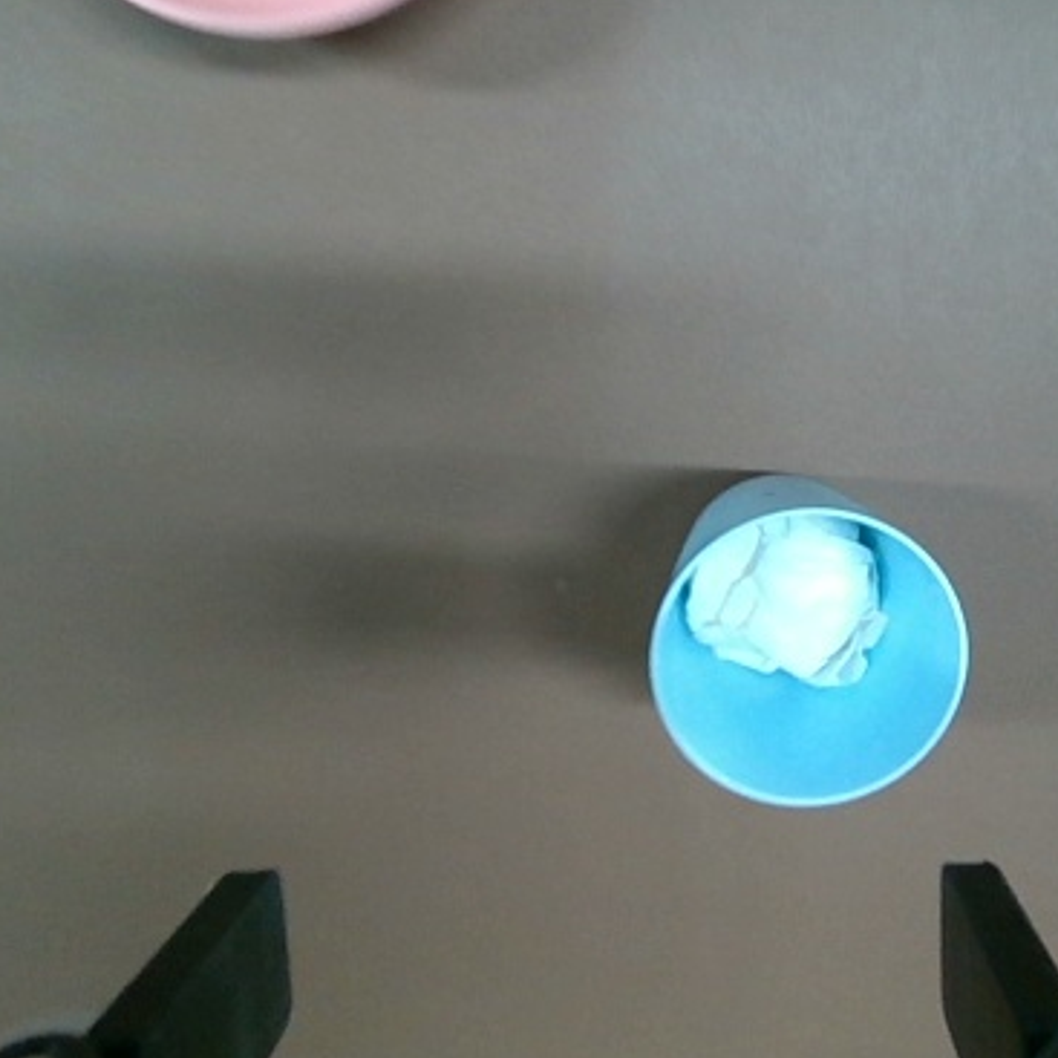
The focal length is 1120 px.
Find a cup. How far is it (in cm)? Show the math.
Pixel: (782, 742)
Opposite edges: (676, 576), (941, 735)
Size in the image = sqrt((941 - 676)^2 + (735 - 576)^2) = 309 px
True size: about 8.5 cm
Depth = focal length * true size / size in the image = 1120 * 8.5 / 309 = 30.8 cm
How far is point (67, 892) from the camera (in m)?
0.366
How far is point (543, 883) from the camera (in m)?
0.368
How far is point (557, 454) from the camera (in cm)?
33.5
